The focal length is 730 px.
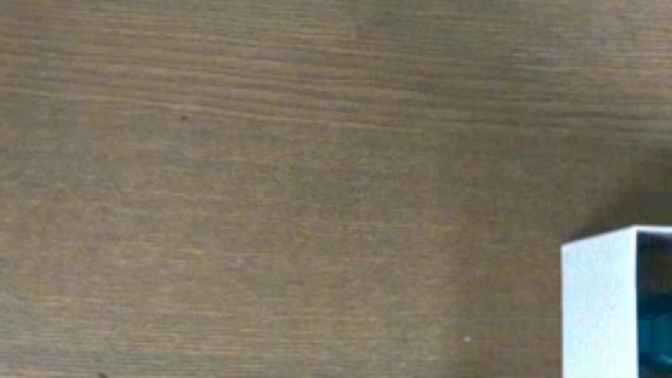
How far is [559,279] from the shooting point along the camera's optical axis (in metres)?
0.387

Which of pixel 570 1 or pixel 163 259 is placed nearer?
pixel 163 259

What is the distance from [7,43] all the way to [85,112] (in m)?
0.064

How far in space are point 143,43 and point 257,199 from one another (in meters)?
0.113

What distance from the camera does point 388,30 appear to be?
16.23 inches

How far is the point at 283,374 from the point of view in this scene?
37.9cm

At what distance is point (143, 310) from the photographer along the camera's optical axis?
38.5cm

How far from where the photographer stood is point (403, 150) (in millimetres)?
399

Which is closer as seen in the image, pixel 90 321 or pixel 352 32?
pixel 90 321

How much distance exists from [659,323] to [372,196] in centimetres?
15.3

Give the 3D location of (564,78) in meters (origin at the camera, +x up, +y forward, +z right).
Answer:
(0.063, 0.407, 0.129)

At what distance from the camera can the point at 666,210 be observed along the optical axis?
39.3 centimetres

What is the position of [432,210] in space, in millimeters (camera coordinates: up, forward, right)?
(-11, 394, 52)

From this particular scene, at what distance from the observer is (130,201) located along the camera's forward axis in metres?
0.395

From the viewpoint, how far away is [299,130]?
402 millimetres

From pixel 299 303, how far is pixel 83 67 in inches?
7.13

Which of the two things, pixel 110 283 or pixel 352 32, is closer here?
pixel 110 283

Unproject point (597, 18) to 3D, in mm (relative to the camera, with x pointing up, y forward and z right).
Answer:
(99, 413, 152)

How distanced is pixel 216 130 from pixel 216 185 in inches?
1.24

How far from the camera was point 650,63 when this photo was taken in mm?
408

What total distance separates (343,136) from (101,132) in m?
0.135
